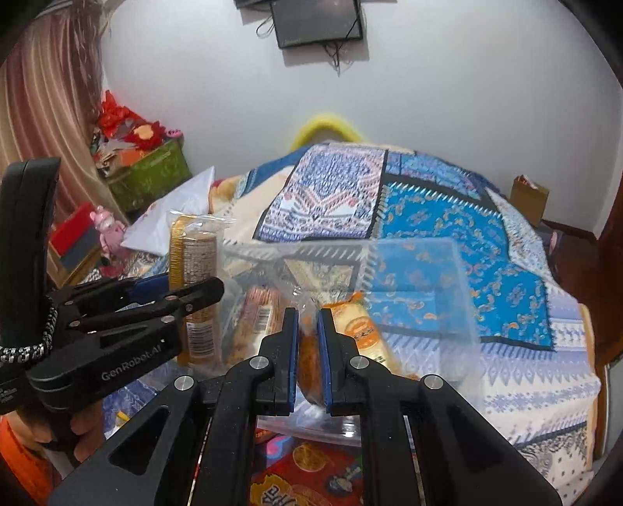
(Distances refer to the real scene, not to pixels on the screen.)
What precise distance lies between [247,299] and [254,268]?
0.238 feet

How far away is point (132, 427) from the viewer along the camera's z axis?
0.133 feet

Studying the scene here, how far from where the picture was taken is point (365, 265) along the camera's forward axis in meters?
0.27

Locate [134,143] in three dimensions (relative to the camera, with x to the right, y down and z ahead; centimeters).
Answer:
(-103.1, -70.1, 107.1)

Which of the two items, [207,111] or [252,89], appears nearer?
[252,89]

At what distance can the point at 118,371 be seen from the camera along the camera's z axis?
65 mm

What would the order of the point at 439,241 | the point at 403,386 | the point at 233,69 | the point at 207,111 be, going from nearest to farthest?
the point at 403,386 → the point at 439,241 → the point at 233,69 → the point at 207,111

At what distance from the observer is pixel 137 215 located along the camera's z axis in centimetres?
129.2

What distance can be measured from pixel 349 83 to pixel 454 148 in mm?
616

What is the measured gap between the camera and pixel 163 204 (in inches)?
31.92

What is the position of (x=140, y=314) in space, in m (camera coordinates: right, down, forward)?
(-0.081, 0.028, 0.097)

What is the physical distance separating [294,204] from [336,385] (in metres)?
0.33

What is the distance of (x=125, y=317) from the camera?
92 millimetres

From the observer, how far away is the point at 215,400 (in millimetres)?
61

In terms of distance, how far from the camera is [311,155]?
455 millimetres

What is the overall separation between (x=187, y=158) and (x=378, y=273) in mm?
1666

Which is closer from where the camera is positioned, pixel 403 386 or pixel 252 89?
pixel 403 386
